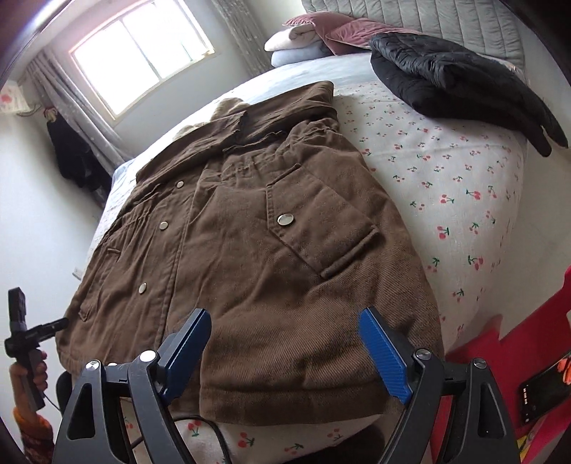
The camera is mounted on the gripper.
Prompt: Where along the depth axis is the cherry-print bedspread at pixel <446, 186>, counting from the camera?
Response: 17.7 centimeters

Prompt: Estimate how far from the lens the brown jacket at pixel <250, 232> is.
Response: 21.4 centimeters

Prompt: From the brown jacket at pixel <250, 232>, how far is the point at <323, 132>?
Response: 17.5 centimeters

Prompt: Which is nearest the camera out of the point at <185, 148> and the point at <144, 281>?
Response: the point at <144, 281>

